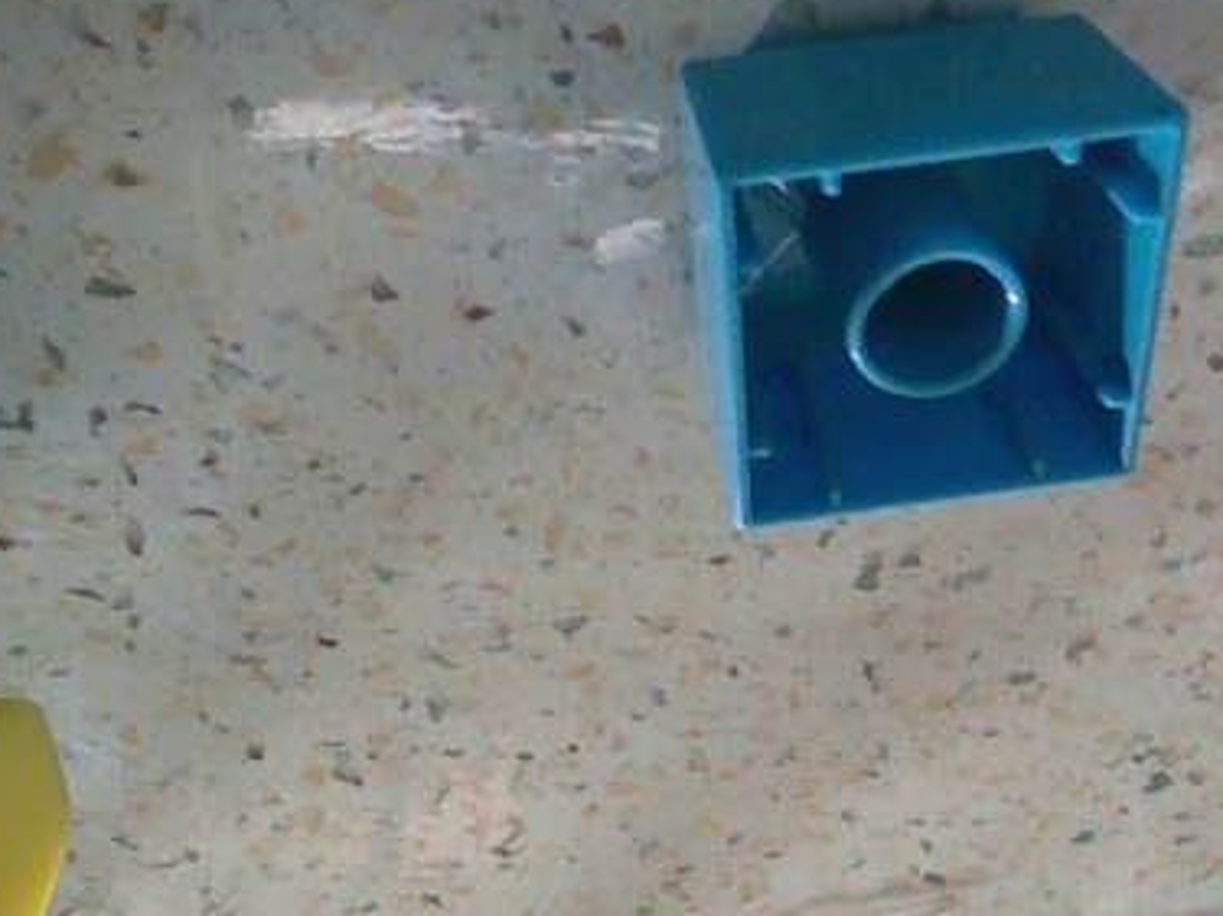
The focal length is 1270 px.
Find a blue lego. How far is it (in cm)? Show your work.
Position in the image: (934, 210)
Edge pixels: (919, 29), (977, 495)
Apparent size = sqrt((977 - 919)^2 + (495 - 29)^2) = 470 px
Real size: about 3.6 cm
Distance from the camera = focal length * real size / apparent size = 1270 * 3.6 / 470 = 9.7 cm
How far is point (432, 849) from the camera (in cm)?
15.3
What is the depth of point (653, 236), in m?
0.11
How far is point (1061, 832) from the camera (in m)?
0.16
